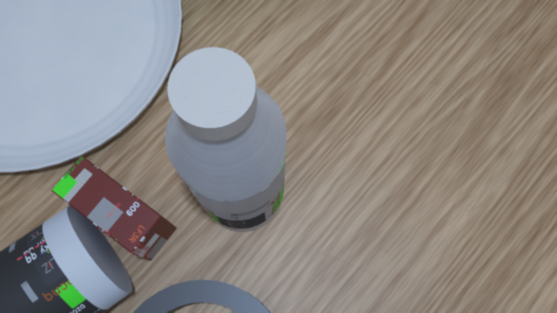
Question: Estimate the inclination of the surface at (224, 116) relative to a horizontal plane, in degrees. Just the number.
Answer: 0

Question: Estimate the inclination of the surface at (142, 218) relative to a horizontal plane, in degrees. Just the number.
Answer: 0

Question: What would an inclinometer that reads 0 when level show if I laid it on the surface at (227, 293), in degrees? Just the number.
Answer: 0

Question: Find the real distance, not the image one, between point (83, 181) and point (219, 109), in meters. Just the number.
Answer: 0.148

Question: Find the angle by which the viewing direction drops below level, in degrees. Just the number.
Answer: 73

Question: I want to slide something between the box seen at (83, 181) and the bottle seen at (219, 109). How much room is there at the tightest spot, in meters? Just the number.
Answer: 0.021

